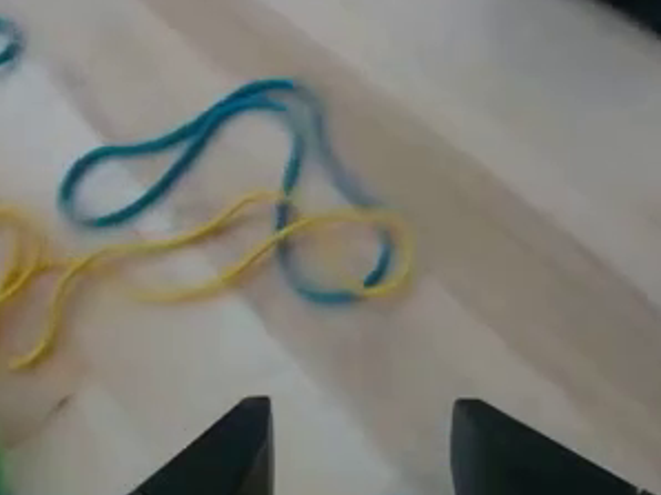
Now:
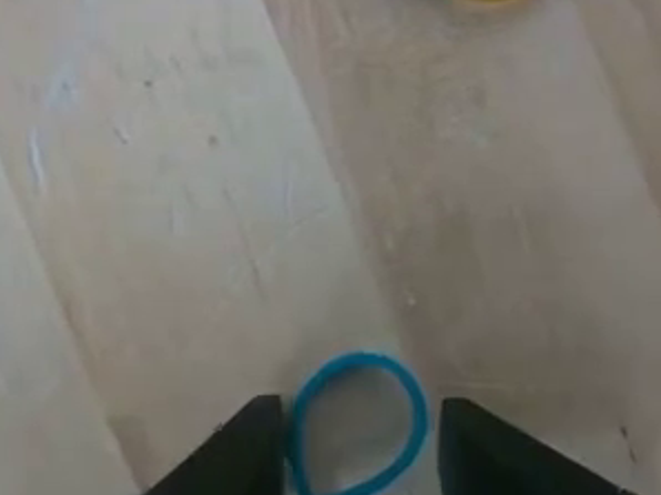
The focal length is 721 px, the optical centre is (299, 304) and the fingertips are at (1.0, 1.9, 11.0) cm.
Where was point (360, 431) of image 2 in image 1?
out of view
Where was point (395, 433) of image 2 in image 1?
out of view
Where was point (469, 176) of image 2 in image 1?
[406, 380]
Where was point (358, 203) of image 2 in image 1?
[354, 416]
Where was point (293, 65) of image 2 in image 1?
[299, 362]
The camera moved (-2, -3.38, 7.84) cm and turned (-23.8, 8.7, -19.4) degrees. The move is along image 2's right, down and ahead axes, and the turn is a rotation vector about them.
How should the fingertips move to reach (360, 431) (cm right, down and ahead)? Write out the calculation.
Same point in image 1: out of view, so can't triangulate
Depth: about 11.0 cm
Right of the camera = (x - centre x) * depth / focal length = (360 - 299) * 11.0 / 721 = 0.9 cm
Down from the camera = (y - centre y) * depth / focal length = (431 - 304) * 11.0 / 721 = 1.9 cm
From the fingertips = (right, down, depth) - fingertips = (0.9, 1.9, 11.0) - (1.0, 1.9, 11.0) = (-0.1, 0.0, 0.0) cm
Would the fingertips close on that exact spot? yes
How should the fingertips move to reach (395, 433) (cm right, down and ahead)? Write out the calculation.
Same point in image 1: out of view, so can't triangulate
Depth: about 11.0 cm
Right of the camera = (x - centre x) * depth / focal length = (395 - 299) * 11.0 / 721 = 1.5 cm
Down from the camera = (y - centre y) * depth / focal length = (433 - 304) * 11.0 / 721 = 2.0 cm
From the fingertips = (right, down, depth) - fingertips = (1.5, 2.0, 11.0) - (1.0, 1.9, 11.0) = (0.5, 0.1, 0.0) cm
Would the fingertips close on that exact spot? yes
